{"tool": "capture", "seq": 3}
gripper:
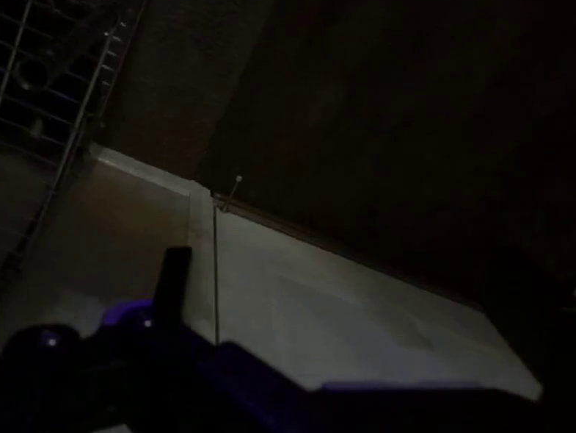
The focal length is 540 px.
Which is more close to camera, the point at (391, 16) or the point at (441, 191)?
point at (391, 16)

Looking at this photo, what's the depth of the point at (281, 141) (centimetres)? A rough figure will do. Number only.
86

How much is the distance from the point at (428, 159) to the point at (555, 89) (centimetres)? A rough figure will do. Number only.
22

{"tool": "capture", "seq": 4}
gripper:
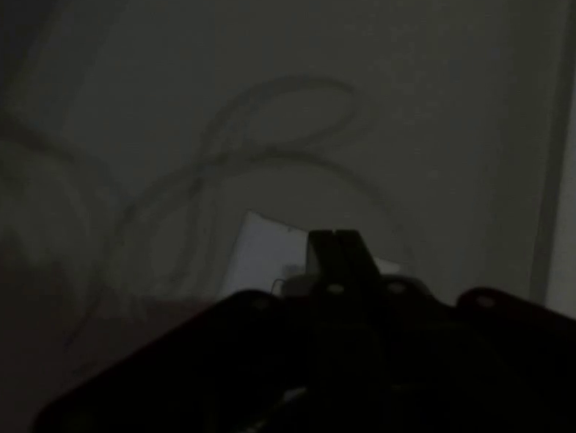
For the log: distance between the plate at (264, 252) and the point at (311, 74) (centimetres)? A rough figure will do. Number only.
10

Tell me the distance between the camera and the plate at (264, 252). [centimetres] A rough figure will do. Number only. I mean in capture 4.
26

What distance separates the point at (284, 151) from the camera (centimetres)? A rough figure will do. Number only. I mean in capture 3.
87

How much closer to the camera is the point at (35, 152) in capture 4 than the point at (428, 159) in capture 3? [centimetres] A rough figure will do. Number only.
64

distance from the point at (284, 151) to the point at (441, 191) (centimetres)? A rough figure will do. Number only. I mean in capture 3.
28

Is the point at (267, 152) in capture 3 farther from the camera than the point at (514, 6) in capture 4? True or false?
true

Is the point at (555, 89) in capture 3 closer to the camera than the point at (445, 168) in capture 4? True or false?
false

